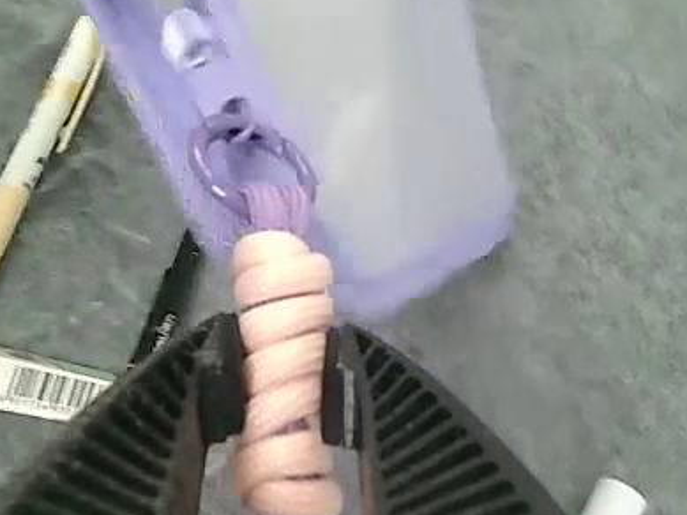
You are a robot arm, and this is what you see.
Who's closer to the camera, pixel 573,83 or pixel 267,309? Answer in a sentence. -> When pixel 573,83 and pixel 267,309 are compared by distance to the camera, the closer is pixel 267,309.
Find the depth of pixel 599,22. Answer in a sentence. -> The estimated depth of pixel 599,22 from the camera is 0.385 m.
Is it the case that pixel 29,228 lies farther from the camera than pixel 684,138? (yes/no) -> No
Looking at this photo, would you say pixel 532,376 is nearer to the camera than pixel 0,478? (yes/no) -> No
